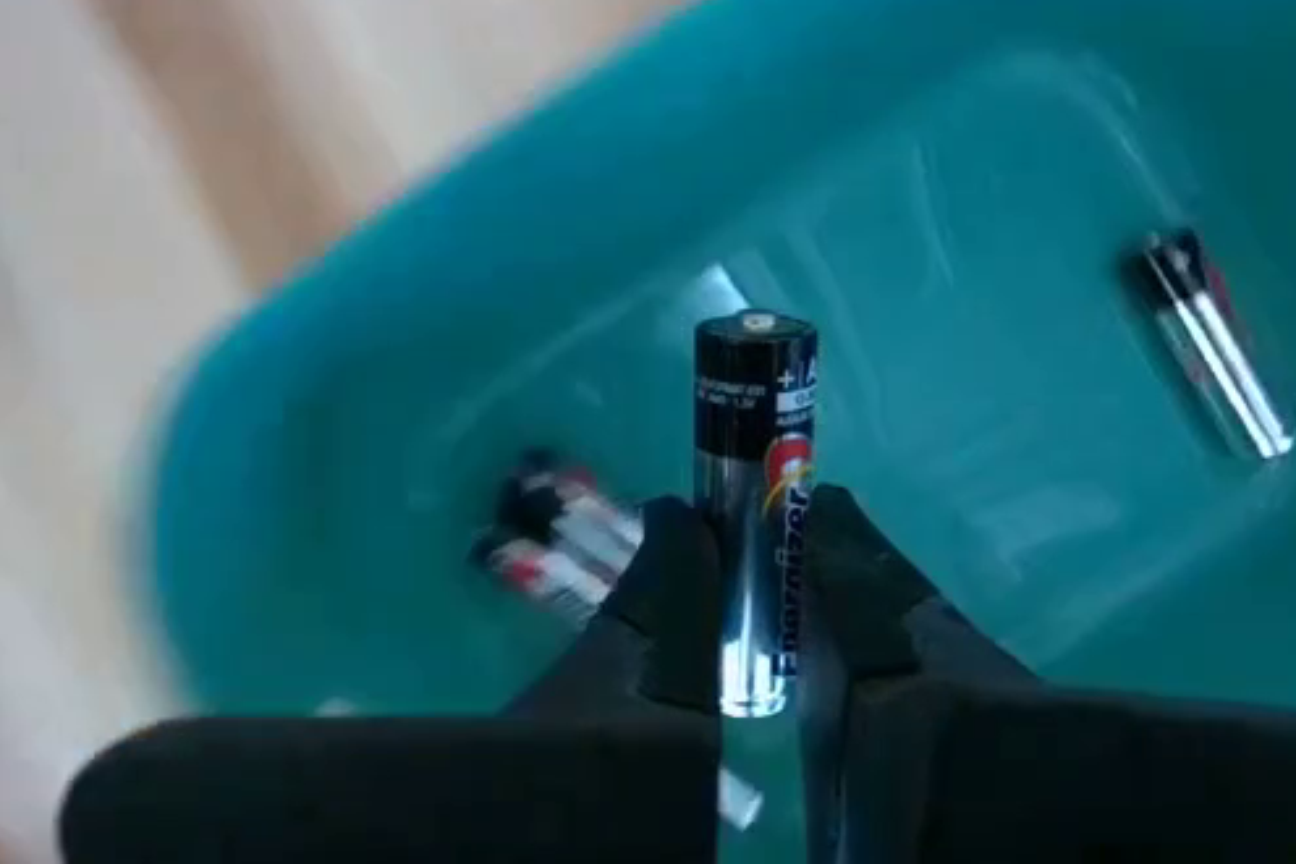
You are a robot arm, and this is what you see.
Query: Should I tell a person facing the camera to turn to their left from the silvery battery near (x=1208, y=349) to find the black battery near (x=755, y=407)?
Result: no
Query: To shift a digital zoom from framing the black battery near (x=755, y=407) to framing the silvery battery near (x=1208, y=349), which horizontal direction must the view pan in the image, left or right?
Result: right
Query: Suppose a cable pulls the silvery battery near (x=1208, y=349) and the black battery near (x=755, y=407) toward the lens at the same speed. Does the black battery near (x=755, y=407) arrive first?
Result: yes
